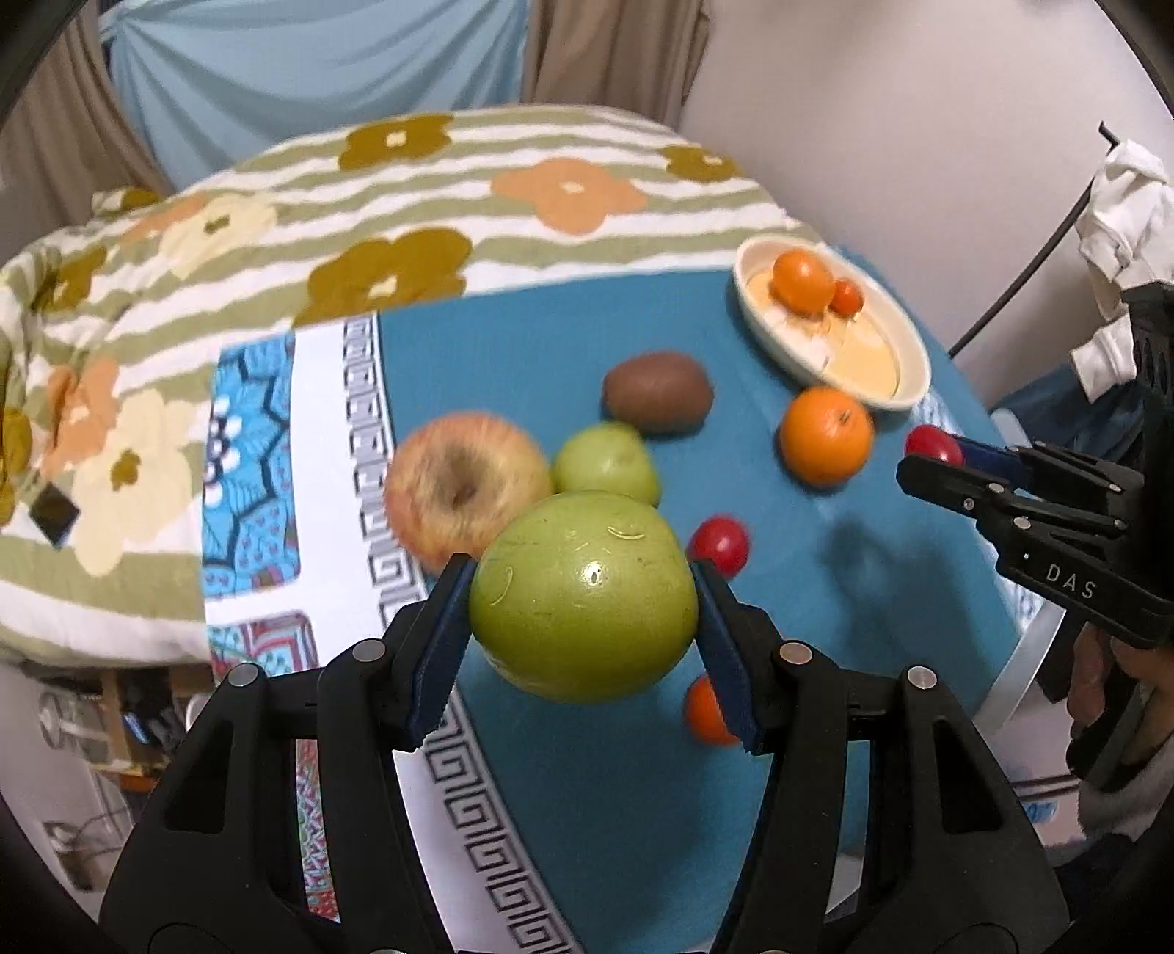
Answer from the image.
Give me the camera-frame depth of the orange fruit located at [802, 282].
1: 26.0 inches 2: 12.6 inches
2
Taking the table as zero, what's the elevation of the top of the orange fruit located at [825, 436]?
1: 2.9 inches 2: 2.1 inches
2
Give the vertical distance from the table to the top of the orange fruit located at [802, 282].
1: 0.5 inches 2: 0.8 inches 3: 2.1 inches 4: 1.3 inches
3
